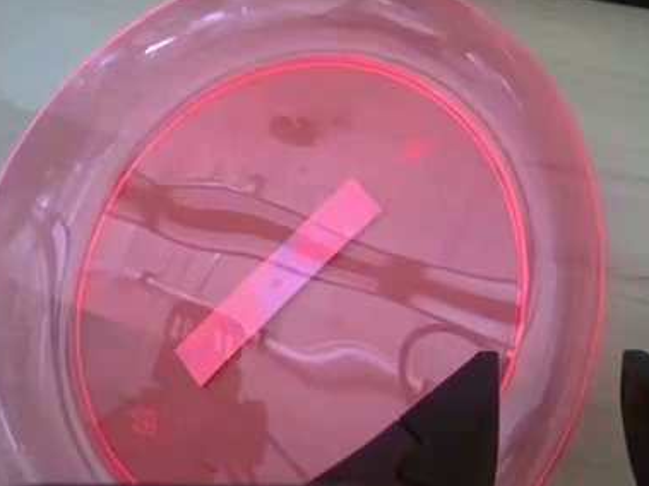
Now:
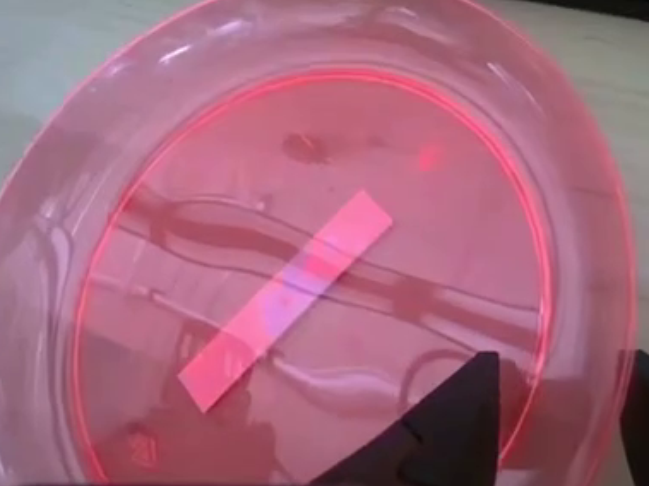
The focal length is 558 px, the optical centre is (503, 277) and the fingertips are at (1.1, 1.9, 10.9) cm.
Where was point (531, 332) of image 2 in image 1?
[511, 305]
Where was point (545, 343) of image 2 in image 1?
[523, 315]
